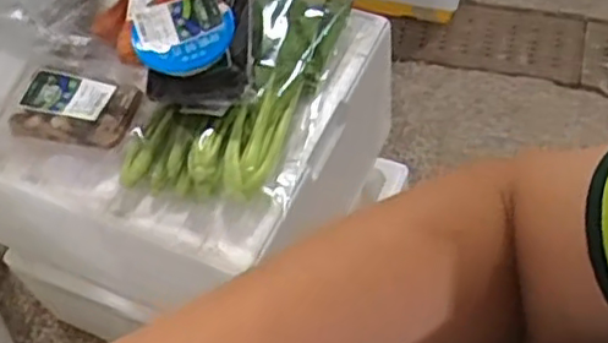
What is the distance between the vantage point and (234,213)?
33.64 inches

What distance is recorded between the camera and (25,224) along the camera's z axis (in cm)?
102.3

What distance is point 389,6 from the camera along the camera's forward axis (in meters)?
1.800

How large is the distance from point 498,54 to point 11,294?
3.817ft

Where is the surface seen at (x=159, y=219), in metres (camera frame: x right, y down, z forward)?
(-0.160, 0.053, 0.867)

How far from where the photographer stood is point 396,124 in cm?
164.1

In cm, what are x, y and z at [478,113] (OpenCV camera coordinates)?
(37.9, -12.6, 166.0)

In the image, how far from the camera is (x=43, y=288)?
1270 mm

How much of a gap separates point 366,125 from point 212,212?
426mm

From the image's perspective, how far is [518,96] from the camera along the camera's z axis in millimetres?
1717

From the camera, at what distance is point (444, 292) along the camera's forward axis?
0.991 ft

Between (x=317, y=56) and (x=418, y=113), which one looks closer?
(x=317, y=56)

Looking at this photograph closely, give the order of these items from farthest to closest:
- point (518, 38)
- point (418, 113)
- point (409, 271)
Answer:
point (518, 38)
point (418, 113)
point (409, 271)

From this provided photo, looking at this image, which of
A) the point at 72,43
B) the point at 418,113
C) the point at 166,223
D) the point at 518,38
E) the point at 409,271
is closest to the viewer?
the point at 409,271

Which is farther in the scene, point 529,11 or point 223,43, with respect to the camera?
point 529,11

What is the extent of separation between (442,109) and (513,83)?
0.205m

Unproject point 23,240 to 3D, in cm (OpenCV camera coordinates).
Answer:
(-38.7, 9.5, 108.9)

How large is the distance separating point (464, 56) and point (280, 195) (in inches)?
40.85

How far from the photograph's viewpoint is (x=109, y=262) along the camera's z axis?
988 mm

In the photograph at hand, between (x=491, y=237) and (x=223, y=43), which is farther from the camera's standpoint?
(x=223, y=43)

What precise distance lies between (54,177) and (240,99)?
23.8 cm

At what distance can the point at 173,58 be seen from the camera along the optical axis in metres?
0.873

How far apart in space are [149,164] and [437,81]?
962mm
